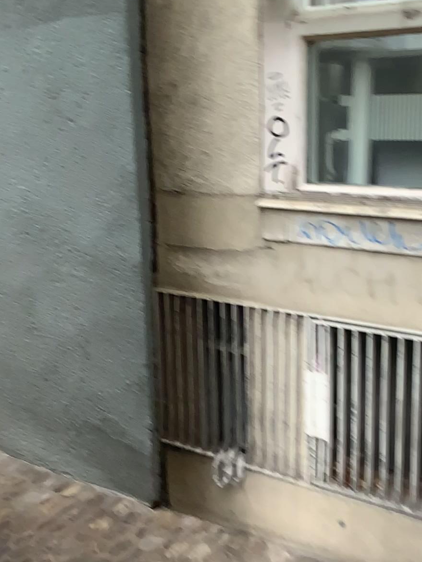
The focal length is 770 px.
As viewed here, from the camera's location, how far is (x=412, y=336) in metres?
2.29

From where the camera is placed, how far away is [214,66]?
2.53 m

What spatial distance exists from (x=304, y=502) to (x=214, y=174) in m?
1.17

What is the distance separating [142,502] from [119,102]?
1.59 m

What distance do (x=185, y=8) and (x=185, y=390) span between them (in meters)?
1.36

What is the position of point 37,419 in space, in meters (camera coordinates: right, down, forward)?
(-0.80, 0.64, 3.58)

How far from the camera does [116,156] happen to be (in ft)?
9.25

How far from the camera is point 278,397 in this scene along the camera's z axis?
263 cm

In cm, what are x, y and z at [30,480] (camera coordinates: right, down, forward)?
(-82, 90, 352)

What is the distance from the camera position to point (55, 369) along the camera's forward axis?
11.1 feet

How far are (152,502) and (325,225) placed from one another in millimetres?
1424

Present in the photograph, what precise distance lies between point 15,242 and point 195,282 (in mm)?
1056

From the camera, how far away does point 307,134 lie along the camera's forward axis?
2372mm

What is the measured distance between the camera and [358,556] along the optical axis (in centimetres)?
250

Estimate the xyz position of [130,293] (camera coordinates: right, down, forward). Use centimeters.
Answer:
(-30, 5, 293)

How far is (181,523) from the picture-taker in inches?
116

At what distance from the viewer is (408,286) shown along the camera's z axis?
224 centimetres
